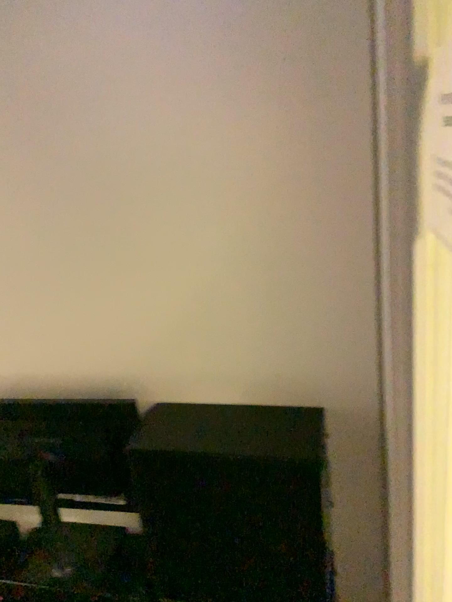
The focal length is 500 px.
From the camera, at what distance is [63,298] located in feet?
4.38

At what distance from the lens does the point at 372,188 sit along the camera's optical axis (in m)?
1.06

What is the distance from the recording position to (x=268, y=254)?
1.16 m

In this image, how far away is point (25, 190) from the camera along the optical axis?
1.25 meters

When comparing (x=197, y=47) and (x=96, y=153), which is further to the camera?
(x=96, y=153)

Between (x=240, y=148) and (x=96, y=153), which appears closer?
(x=240, y=148)

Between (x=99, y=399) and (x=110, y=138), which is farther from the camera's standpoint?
(x=99, y=399)

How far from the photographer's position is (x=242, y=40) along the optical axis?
1024mm

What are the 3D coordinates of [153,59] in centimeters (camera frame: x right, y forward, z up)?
(-15, 108, 51)

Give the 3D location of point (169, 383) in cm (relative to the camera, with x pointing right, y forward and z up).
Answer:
(-15, 134, -24)

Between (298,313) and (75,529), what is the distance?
99cm

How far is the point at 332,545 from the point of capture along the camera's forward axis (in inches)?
55.2

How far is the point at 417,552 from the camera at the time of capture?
2.70 feet

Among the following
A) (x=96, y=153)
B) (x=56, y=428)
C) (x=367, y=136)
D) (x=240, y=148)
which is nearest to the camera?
(x=367, y=136)

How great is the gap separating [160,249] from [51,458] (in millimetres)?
667

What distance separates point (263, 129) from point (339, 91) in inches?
6.6

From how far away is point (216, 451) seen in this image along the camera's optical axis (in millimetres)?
1142

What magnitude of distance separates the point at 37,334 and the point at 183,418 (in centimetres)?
49

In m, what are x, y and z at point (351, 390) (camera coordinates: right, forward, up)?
(0.31, 1.23, -0.24)

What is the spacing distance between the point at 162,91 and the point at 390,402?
0.80m

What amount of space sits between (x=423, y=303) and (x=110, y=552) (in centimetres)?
123

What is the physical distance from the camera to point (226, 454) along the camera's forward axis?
1.13 metres

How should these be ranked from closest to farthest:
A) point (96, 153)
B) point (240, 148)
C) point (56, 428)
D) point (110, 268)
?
point (240, 148)
point (96, 153)
point (110, 268)
point (56, 428)
